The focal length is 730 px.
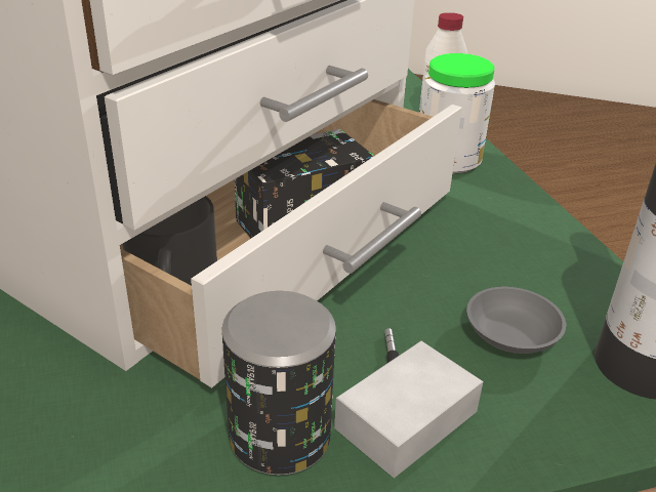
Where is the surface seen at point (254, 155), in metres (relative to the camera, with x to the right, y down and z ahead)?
(-0.061, -0.075, 0.603)

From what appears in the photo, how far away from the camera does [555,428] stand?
551mm

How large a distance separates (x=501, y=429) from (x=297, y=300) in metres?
0.19

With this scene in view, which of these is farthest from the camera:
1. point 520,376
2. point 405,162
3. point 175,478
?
point 405,162

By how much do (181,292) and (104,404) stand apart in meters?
0.12

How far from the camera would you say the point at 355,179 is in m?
0.62

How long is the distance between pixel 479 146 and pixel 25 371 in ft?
1.81

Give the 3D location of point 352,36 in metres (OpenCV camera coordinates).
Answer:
(0.022, -0.190, 0.660)

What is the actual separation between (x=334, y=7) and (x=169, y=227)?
0.24m

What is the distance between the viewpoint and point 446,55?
2.798 feet

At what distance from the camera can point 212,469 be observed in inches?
19.91

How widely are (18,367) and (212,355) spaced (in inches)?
6.82

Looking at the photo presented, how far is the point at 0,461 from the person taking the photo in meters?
0.50

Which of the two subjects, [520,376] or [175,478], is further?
[520,376]

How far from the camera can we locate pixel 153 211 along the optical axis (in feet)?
1.72

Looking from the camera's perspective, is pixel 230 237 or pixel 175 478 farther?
pixel 230 237

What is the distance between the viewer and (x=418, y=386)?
0.53 metres

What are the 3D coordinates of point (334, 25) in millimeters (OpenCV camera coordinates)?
(6, -191, 631)

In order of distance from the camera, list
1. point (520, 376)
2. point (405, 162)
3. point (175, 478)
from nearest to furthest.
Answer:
1. point (175, 478)
2. point (520, 376)
3. point (405, 162)

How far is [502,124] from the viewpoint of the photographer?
2822 millimetres

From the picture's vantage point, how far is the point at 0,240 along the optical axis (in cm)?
61.5

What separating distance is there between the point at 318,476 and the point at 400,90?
44.9 cm
